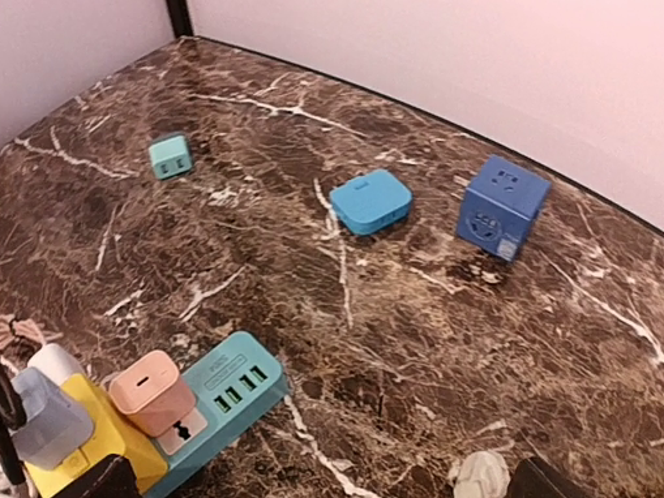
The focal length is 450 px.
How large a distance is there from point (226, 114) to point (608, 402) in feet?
1.667

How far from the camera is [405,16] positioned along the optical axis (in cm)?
48.0

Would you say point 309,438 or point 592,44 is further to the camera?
point 592,44

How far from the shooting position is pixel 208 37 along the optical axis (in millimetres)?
741

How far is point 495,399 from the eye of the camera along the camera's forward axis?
29.3 cm

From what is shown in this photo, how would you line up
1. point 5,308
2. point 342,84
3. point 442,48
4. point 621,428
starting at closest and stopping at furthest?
point 621,428 < point 5,308 < point 442,48 < point 342,84

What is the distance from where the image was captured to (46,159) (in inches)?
19.84

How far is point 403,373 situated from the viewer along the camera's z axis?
31.0 centimetres

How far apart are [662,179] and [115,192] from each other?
0.591 metres

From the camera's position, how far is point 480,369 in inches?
12.14

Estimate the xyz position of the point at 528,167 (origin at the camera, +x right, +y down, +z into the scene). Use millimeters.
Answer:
(216, -90, 455)

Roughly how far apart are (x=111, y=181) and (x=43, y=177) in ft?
0.375

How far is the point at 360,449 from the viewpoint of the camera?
0.906 feet

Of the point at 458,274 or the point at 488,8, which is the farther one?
the point at 488,8

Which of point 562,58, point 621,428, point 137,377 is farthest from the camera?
point 562,58

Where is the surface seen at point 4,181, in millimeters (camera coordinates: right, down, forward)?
(-435, -93, 482)

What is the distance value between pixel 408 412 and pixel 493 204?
172mm

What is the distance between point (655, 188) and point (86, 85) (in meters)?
0.855

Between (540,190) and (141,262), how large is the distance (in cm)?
35.4

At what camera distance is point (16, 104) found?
0.575m

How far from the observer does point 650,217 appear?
41.6 cm

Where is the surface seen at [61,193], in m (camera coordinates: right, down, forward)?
(-0.314, -0.067, 0.454)

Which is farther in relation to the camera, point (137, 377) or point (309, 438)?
point (309, 438)
